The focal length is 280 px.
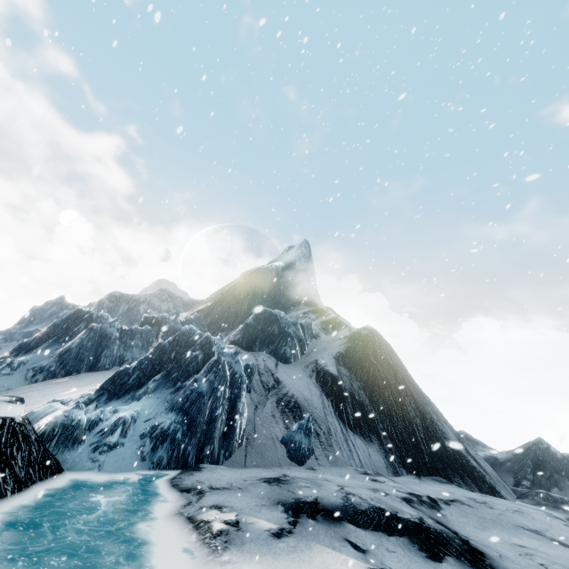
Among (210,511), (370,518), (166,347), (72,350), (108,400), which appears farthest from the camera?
(72,350)

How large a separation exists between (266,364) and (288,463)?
24.4ft

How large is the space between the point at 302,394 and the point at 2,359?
19822 mm

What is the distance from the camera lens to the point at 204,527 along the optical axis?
5.77 m

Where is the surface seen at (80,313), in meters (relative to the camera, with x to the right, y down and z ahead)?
(-17.78, 2.52, 24.80)

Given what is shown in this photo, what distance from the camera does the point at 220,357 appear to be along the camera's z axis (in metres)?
14.9

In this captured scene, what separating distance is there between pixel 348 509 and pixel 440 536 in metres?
2.12

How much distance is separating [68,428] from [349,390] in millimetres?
15295

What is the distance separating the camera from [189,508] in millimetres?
6594

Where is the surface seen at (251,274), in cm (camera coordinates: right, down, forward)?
(-532, -163, 4538)

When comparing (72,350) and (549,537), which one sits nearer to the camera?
(549,537)

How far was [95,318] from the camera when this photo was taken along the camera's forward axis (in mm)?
24688

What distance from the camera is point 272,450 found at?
13.1 metres

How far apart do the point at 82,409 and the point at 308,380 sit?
13.0 metres

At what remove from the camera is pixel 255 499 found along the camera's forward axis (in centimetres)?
754

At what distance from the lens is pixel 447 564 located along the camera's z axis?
5.91 m

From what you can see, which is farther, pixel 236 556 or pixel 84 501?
pixel 84 501

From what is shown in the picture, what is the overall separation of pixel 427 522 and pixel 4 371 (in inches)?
930

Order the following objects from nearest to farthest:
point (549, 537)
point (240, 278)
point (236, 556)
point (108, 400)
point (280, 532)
point (236, 556), point (280, 532), point (549, 537), point (108, 400), point (240, 278)

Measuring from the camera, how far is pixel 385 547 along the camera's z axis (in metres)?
6.05

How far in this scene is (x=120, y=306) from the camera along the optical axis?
68.0 meters

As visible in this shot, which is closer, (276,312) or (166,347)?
(166,347)

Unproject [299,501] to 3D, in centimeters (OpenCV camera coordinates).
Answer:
(38, 560, 733)
